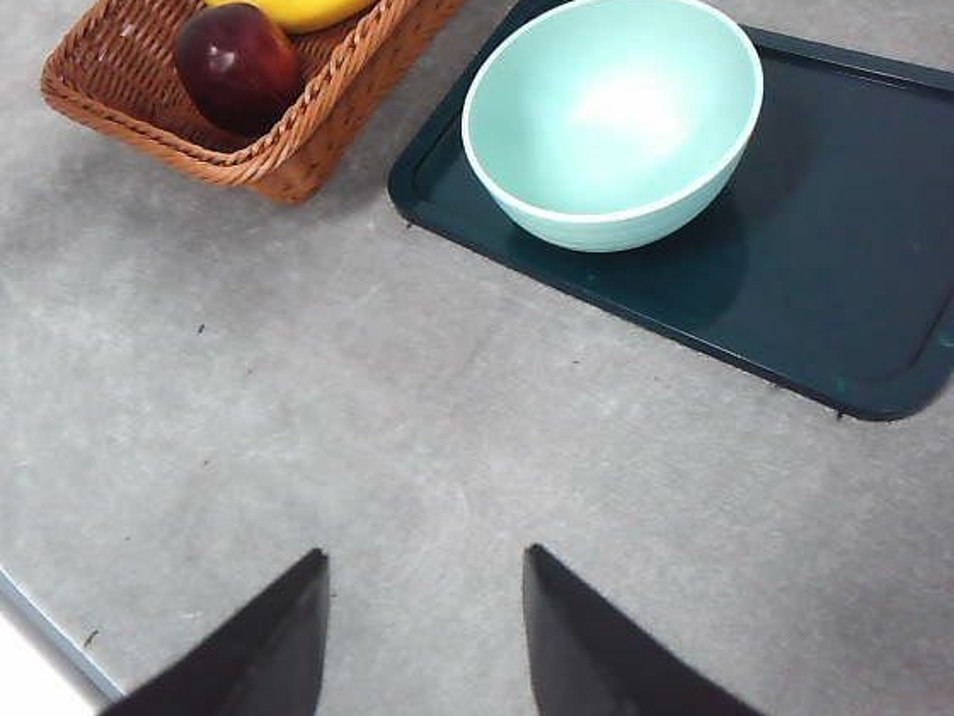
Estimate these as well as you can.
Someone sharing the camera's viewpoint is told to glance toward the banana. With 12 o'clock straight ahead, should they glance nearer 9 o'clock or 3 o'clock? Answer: 9 o'clock
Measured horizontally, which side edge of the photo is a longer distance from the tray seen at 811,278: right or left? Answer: left
